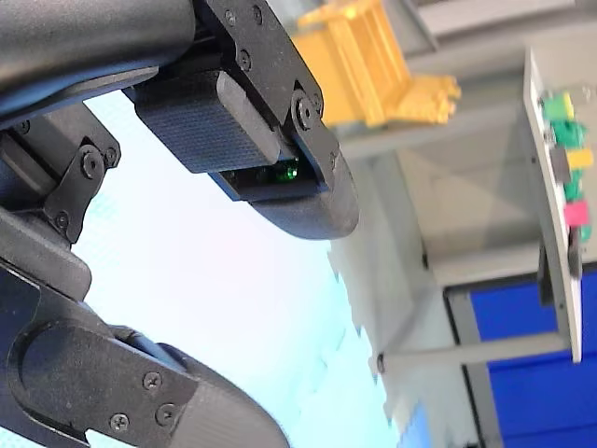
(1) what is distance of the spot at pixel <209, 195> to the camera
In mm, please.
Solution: 435 millimetres.
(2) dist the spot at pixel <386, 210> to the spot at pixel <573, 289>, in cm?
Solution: 100.9 centimetres.
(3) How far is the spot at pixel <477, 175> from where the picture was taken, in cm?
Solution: 257.4 centimetres.
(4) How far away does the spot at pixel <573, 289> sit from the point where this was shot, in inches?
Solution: 60.3 inches.
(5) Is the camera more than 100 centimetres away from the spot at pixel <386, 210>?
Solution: Yep.
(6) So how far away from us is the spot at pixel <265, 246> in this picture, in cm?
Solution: 48.2 centimetres.
